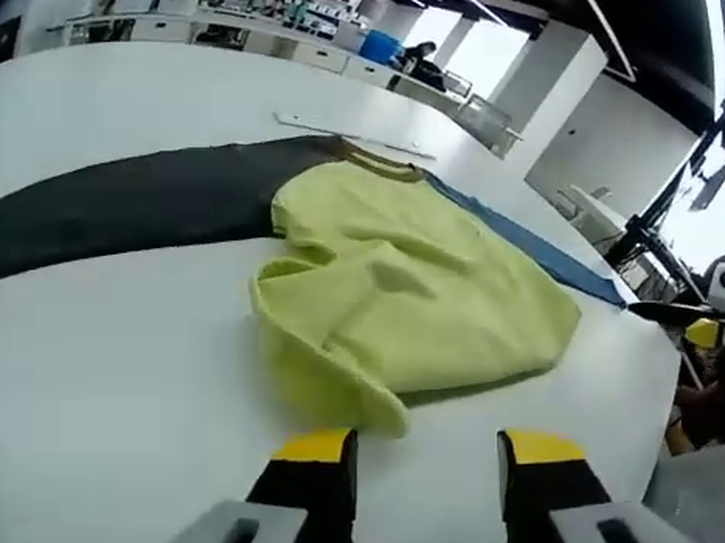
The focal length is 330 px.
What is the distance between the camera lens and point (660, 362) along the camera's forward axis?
0.372 m

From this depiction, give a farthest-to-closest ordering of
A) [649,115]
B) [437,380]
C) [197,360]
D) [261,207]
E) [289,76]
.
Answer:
[649,115], [289,76], [261,207], [437,380], [197,360]

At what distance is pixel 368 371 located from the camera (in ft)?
0.502

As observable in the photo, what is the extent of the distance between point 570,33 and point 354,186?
4757 mm

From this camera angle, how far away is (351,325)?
16.9 centimetres

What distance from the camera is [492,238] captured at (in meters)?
0.366

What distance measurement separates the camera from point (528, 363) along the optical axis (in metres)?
0.212

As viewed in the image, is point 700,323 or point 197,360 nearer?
point 197,360

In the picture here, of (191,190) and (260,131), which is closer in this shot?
(191,190)

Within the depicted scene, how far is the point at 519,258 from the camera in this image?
34.9 cm

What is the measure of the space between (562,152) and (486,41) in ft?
8.457

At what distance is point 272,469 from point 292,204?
0.202 metres

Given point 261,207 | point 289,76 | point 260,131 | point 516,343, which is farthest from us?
point 289,76

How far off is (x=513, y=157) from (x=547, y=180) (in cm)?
100.3

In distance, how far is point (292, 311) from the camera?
0.150 m

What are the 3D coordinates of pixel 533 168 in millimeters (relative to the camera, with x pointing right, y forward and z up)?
(2630, 4512, 1701)

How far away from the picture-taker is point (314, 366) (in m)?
0.130

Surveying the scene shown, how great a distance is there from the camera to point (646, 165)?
3096 millimetres

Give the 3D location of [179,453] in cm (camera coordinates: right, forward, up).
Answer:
(-8.0, 10.4, -7.1)

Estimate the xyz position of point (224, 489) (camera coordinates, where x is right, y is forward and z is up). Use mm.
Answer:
(-60, 101, -83)

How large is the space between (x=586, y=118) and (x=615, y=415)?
5.306 meters

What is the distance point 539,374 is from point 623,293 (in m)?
0.492

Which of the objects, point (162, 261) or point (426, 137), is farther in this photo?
point (426, 137)
